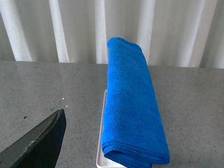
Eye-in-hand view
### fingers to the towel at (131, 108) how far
9.3 in

